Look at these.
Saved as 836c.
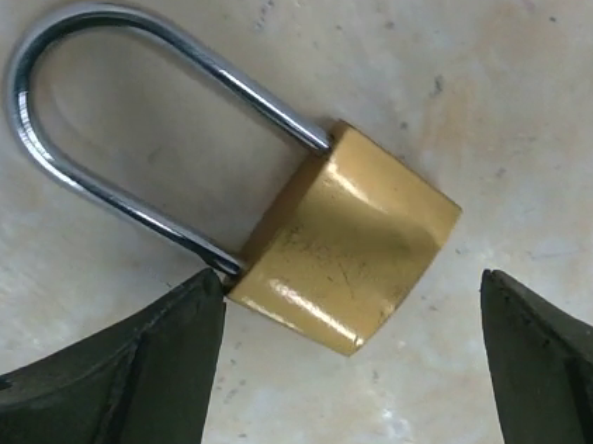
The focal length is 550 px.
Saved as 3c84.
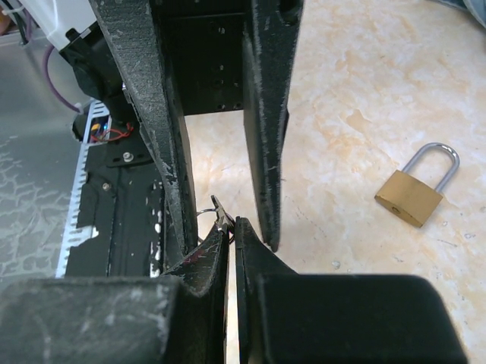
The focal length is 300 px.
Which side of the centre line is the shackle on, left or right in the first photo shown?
left
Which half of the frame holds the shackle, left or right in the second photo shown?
right
